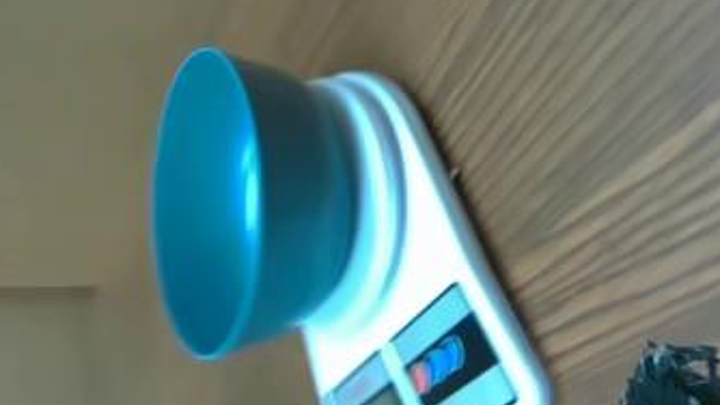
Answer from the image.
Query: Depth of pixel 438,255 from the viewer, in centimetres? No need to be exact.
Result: 33 cm
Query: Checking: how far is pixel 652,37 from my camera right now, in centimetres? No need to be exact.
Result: 26 cm
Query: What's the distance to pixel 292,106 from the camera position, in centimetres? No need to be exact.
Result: 34 cm
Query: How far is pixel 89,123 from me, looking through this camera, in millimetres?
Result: 720 mm
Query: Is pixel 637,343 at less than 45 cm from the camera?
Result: Yes
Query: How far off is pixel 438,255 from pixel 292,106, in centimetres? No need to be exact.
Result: 10 cm
